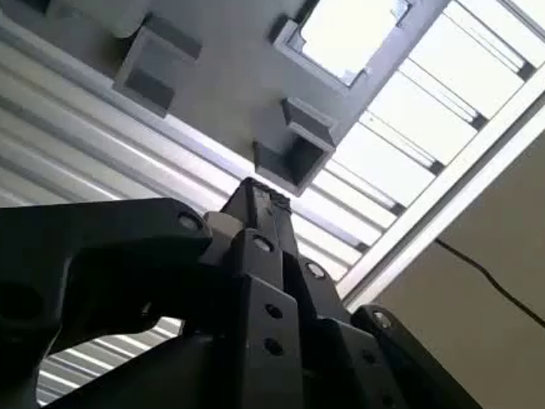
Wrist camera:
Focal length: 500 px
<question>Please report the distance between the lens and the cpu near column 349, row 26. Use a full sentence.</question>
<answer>The cpu near column 349, row 26 is at a depth of 11.1 inches.</answer>
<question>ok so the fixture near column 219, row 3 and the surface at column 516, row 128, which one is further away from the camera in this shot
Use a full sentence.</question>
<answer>Of the two, the fixture near column 219, row 3 and the surface at column 516, row 128, the farther is the surface at column 516, row 128.</answer>
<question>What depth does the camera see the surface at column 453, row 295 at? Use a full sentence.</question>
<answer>Seen from the camera, the surface at column 453, row 295 lies at a depth of 54.7 inches.</answer>
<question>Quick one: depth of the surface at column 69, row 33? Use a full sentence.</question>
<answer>The surface at column 69, row 33 sits 11.3 inches from the camera.</answer>
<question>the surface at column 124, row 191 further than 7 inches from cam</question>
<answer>yes</answer>
